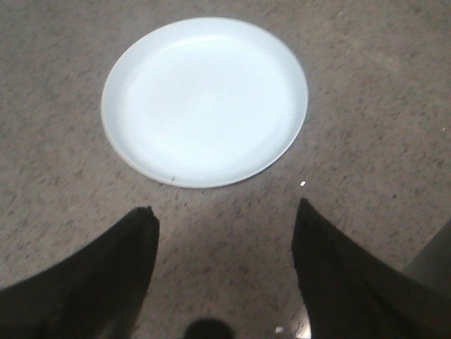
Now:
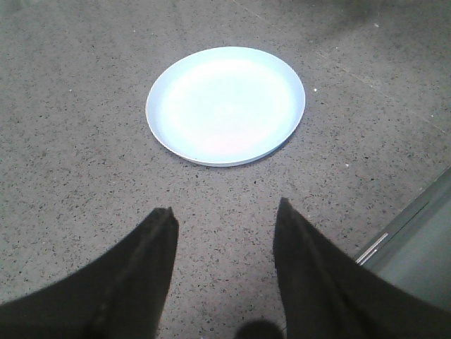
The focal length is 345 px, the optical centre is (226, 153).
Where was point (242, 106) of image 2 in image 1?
[228, 99]
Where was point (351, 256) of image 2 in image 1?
hidden
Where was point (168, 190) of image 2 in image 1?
hidden
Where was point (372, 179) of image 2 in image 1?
[394, 195]
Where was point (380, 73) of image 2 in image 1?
[397, 49]
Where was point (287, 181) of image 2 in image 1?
[289, 201]
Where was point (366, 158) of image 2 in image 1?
[386, 168]
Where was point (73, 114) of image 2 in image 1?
[10, 116]
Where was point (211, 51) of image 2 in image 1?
[184, 24]
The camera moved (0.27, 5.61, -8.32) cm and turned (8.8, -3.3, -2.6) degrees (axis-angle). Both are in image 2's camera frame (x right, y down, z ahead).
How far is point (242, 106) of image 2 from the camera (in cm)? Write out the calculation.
Same point in image 1: (228, 99)
Lens distortion: small
With the camera's turn undone = (228, 99) rotated by (-8.8, 3.3, 2.6) degrees = (249, 153)
Disparity in y = 153 - 106 = 47 px
Pixels from centre = 153 - 153 = 0 px
Depth = (focal length · move down - pixels from centre · move ahead) / disparity = (345 · 5.61 - 0 · (-8.32)) / 47 = (1935.45 - 0) / 47 = 1935.45 / 47 = 41.2 cm
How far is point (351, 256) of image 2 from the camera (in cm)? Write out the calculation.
Same point in image 1: hidden, so can't triangulate
Estimated depth ≈ 30.2 cm
